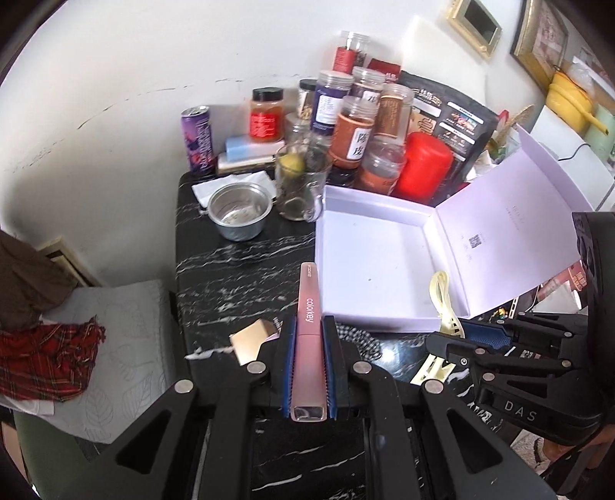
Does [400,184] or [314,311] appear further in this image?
[400,184]

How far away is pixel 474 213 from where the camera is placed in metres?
0.32

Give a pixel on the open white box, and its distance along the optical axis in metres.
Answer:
(377, 265), 0.366 metres

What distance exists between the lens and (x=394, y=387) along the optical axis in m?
0.06

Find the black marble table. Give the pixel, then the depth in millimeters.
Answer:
[238,269], 334 millimeters

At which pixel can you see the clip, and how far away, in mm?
[446,304], 142 mm

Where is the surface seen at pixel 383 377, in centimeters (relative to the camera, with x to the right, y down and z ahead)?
(2.6, 4.0, 7.0)

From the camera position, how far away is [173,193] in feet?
1.61

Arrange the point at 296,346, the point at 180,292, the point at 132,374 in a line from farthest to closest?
1. the point at 132,374
2. the point at 180,292
3. the point at 296,346

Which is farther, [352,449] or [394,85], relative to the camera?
[394,85]

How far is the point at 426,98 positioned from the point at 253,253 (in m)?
0.48

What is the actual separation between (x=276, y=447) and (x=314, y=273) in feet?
0.70

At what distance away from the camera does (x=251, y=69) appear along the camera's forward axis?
1.077 feet

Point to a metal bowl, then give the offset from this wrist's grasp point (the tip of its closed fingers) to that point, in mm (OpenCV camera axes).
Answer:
[240, 212], offset (-113, -117, 259)

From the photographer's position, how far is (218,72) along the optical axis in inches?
12.23

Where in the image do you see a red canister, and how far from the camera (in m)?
(423, 169), 0.379 m

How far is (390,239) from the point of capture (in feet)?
1.33

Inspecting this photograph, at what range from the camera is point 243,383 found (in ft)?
0.22

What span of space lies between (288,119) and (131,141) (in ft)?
1.09

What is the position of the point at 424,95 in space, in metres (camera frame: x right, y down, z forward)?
(0.255, -0.354, 0.370)

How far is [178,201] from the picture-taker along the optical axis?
39.9 cm

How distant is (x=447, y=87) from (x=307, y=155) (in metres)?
0.35
